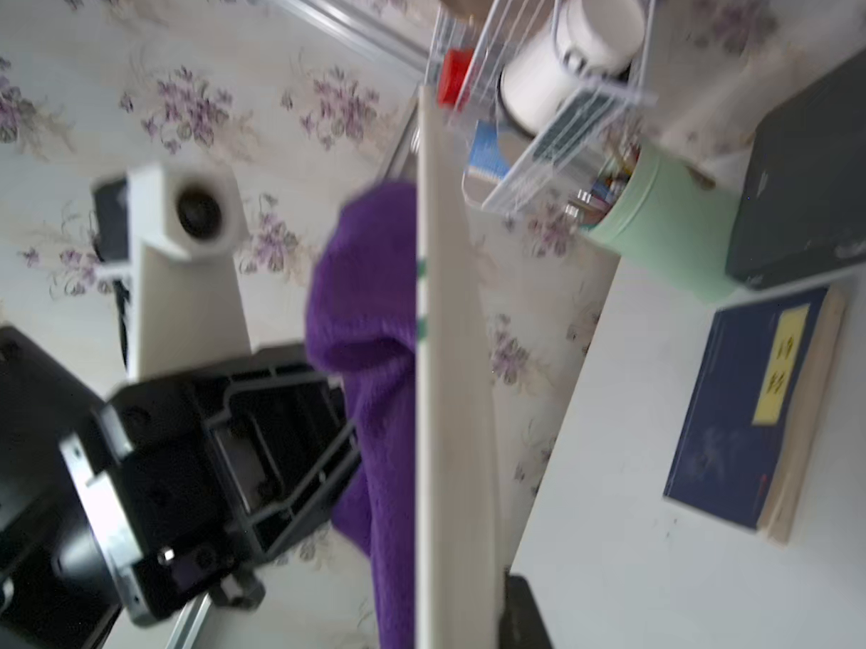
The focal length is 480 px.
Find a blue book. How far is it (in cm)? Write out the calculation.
Position in the image: (738, 468)
Opposite edges: (725, 519), (783, 296)
Size in the image = √((783 - 725)² + (519 - 296)²) = 230 px
Actual size ≈ 18.3 cm
Distance = focal length · actual size / size in the image = 480 · 18.3 / 230 = 38.2 cm
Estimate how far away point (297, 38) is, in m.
0.72
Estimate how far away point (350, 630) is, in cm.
70.8
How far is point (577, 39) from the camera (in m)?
0.36
